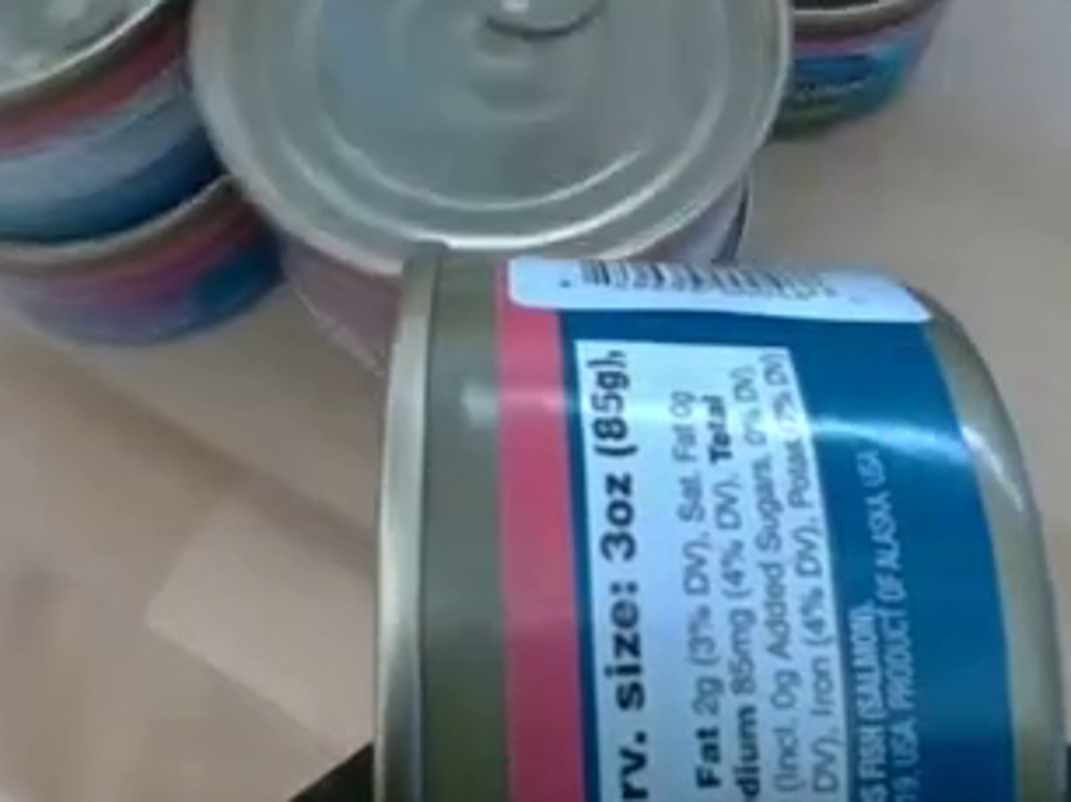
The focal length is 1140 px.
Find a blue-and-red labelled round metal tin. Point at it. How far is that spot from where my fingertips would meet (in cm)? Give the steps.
Where the fingertips would meet: pixel (704, 750), depth: about 10.9 cm
Blue-and-red labelled round metal tin: pixel (705, 712), depth: about 7.0 cm
Forward = object depth - fingertip depth = 7.0 - 10.9 = -3.9 cm
Right of the fingertips: about -0.4 cm
Down from the fingertips: about -0.9 cm
Straight-line distance = sqrt(forward^2 + right^2 + down^2) = sqrt((-3.9)^2 + (-0.4)^2 + (-0.9)^2) = 4.0 cm
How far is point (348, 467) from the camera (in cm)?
23.7
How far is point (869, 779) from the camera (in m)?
0.072
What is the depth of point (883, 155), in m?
0.254
